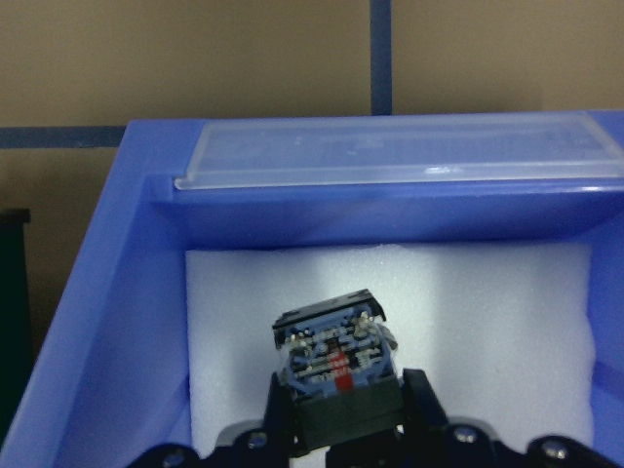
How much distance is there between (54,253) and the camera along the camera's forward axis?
214mm

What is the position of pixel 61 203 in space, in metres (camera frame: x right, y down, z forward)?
(-0.119, -0.015, 0.213)

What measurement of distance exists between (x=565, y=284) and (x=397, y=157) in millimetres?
99

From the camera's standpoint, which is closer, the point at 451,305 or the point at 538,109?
the point at 451,305

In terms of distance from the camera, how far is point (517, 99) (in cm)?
21.8

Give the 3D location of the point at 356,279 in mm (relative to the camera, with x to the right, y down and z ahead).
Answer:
(18, 19, 192)

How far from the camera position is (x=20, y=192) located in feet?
0.70

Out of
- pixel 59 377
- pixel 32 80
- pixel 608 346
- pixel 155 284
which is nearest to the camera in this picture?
pixel 59 377

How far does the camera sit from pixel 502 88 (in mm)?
217

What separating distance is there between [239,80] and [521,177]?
5.20 inches

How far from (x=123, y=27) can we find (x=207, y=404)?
0.17 m

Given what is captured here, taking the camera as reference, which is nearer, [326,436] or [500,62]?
[326,436]

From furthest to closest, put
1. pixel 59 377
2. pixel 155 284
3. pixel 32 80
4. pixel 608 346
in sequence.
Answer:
pixel 32 80 > pixel 608 346 > pixel 155 284 > pixel 59 377

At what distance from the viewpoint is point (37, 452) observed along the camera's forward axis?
0.304 feet

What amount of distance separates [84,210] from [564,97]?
23.6 cm

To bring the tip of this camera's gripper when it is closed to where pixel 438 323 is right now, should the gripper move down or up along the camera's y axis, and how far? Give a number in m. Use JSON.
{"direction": "up", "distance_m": 0.019}

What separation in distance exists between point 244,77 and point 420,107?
0.09 metres

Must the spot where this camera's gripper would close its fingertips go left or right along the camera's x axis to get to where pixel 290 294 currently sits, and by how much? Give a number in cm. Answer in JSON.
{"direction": "left", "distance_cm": 2.2}

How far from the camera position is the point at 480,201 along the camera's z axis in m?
0.16

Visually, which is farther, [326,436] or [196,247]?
[196,247]

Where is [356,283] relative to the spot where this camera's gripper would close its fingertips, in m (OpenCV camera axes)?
(0.006, -0.037, 0.032)

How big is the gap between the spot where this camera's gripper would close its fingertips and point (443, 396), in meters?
0.06

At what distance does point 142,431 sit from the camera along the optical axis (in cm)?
14.1

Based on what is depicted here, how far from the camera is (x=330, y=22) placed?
0.699ft

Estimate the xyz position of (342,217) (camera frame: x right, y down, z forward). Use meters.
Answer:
(0.011, -0.006, 0.169)

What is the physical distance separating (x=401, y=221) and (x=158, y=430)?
115 mm

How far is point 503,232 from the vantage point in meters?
0.19
